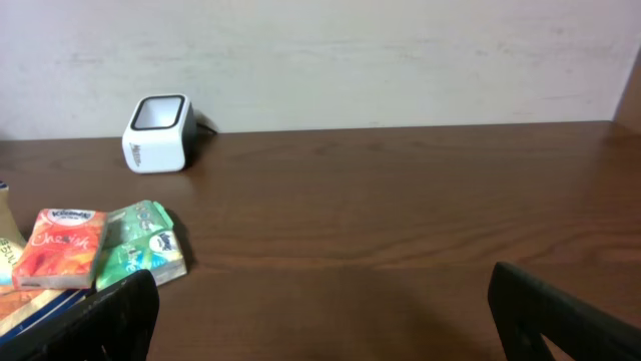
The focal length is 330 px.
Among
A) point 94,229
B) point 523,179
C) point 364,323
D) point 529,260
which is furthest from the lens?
point 523,179

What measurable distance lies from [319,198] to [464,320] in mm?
215

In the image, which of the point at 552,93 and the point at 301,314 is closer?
the point at 301,314

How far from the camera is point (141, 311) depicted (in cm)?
8.7

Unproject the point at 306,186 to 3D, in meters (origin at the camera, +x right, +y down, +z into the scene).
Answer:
(-0.015, 0.009, 0.446)

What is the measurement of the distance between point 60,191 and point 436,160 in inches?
21.67

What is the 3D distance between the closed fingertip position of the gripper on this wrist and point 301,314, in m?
0.196

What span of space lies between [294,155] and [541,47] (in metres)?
0.449

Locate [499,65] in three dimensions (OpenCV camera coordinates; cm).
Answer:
(31.1, -19.4, 55.2)

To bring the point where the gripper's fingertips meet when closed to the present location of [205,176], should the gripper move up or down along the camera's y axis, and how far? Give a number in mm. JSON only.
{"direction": "up", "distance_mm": 38}

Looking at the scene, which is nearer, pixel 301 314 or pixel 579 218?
pixel 301 314

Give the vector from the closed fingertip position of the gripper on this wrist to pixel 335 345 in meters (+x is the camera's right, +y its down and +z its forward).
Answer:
(0.014, 0.093, 0.154)

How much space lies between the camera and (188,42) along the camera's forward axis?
0.532 m

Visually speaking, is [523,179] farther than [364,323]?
Yes

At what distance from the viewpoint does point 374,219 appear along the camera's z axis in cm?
37.8

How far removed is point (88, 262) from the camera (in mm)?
267

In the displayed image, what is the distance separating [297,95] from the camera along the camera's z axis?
57.8cm

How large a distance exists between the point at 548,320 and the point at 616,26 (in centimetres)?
68.5

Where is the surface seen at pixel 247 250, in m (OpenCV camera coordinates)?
(-0.073, 0.075, 0.342)

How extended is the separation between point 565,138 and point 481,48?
8.01 inches

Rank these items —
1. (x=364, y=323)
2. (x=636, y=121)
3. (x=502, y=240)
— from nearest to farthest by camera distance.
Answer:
(x=364, y=323) < (x=502, y=240) < (x=636, y=121)

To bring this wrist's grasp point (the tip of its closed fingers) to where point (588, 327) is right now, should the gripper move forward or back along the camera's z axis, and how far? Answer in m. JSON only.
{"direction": "back", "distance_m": 0.034}

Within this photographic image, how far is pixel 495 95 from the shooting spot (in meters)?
0.578

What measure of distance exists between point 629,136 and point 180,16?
2.470ft

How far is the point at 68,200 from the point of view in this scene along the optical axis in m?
0.441

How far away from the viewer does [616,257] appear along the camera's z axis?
0.311m

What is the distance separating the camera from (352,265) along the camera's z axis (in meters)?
0.319
